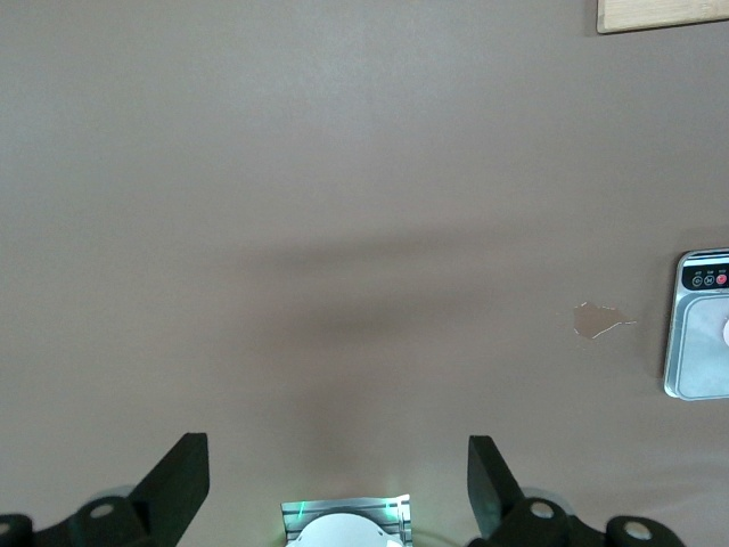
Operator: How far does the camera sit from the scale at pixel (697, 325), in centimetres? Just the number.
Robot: 55
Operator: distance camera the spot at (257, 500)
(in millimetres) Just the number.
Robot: 676
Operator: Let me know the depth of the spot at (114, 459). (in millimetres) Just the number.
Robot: 653
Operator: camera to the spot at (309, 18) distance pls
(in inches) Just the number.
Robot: 19
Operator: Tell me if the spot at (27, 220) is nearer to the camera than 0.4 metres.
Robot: No
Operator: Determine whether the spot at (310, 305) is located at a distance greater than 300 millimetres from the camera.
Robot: Yes
